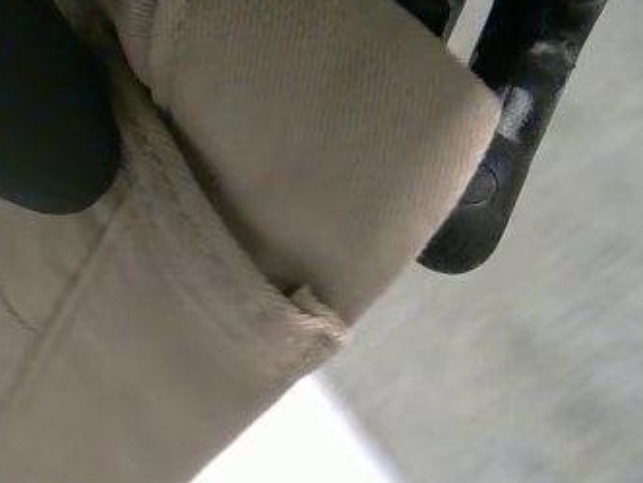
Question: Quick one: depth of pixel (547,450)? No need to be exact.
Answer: ~0.64 meters.

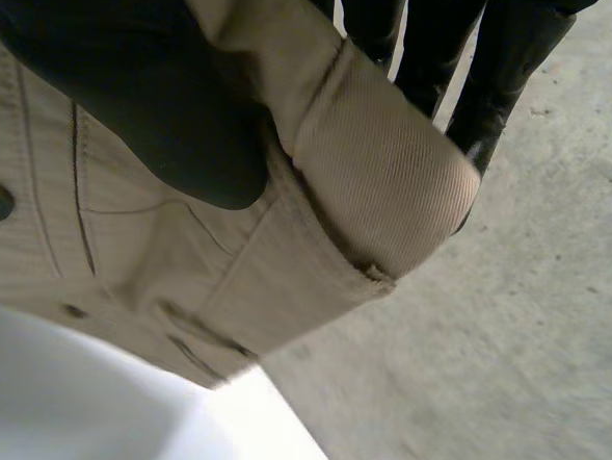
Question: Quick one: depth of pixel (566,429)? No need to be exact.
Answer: ~0.53 meters.

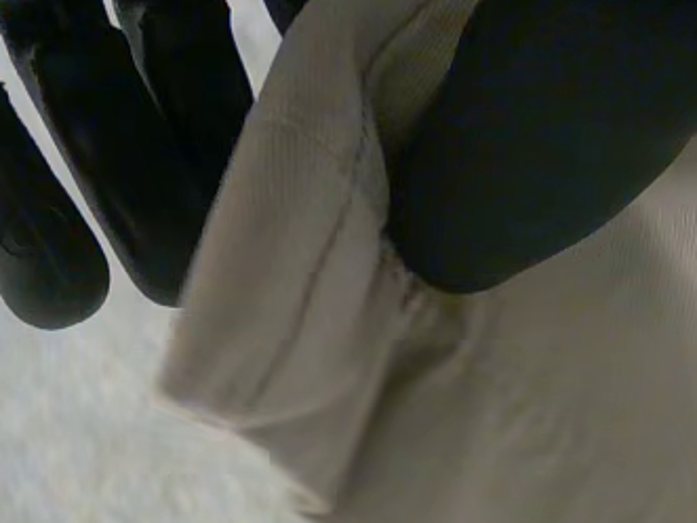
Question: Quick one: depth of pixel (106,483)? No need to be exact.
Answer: ~0.66 meters.

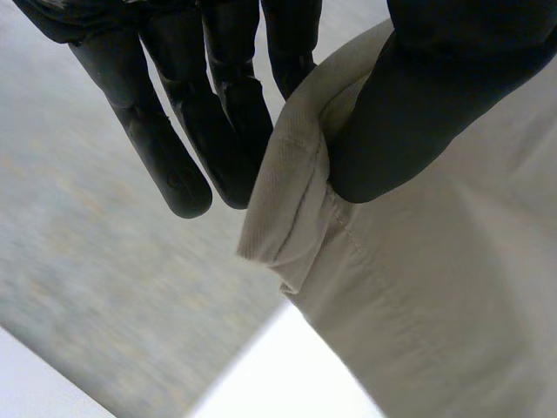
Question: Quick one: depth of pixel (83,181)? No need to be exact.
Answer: ~0.66 meters.

